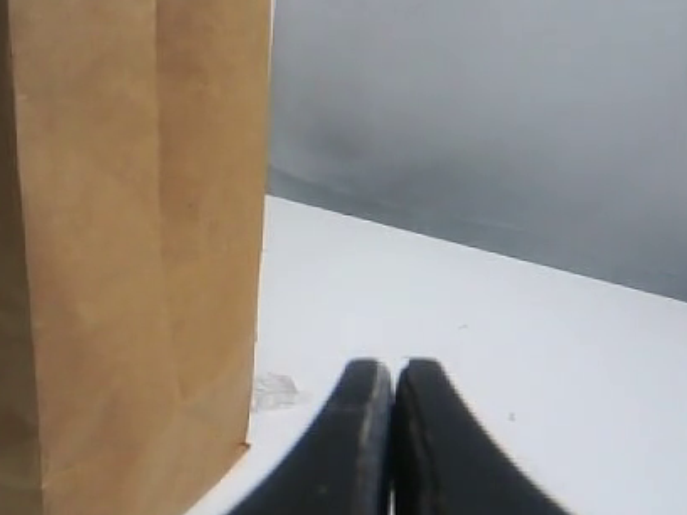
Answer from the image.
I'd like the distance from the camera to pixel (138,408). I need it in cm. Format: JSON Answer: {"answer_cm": 35.4}
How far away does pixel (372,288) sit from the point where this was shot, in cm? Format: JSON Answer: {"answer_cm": 65.3}
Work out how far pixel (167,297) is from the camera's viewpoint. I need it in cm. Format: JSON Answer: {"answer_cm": 35.2}
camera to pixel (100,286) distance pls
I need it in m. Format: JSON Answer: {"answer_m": 0.314}
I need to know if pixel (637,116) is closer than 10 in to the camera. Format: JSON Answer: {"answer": false}
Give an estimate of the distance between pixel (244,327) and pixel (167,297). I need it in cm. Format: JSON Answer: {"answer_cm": 7.1}
